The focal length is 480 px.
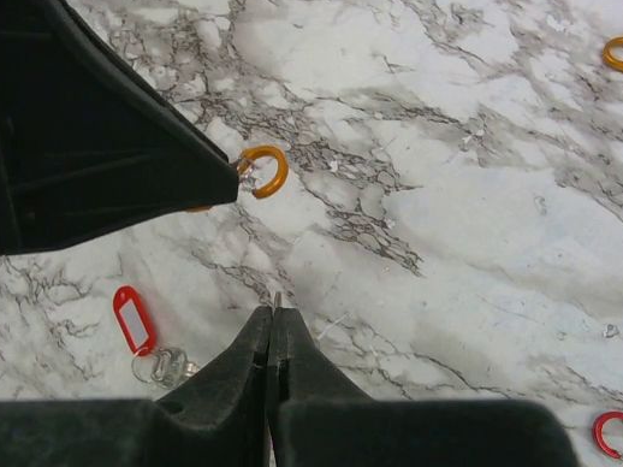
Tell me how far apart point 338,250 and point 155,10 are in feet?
0.888

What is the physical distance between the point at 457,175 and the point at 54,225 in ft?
0.766

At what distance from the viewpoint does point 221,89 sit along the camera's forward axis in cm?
35.7

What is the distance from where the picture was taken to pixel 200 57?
0.373 m

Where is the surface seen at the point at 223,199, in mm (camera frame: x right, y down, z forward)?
(-34, -13, 182)

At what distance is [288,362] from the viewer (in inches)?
3.72

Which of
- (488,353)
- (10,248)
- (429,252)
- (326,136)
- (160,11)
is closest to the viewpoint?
(10,248)

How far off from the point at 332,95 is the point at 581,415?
24.7 centimetres

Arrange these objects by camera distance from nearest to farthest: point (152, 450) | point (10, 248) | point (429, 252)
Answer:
point (152, 450) < point (10, 248) < point (429, 252)

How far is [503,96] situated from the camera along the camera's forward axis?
0.316 meters

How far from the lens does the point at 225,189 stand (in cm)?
18.0

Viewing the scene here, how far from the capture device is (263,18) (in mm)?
377

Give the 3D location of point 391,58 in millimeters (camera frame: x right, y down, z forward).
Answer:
(56, -124, 343)

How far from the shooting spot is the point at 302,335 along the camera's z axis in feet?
0.375

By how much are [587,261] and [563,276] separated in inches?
0.63

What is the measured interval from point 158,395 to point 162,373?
0.013 metres

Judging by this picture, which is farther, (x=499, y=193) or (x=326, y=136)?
(x=326, y=136)

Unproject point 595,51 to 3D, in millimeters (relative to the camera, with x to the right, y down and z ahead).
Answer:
(186, -119, 318)

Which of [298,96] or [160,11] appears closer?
[298,96]

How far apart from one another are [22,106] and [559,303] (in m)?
0.264

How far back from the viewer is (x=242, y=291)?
293 millimetres

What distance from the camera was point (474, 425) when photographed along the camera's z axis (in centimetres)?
3.3

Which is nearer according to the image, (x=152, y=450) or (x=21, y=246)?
(x=152, y=450)
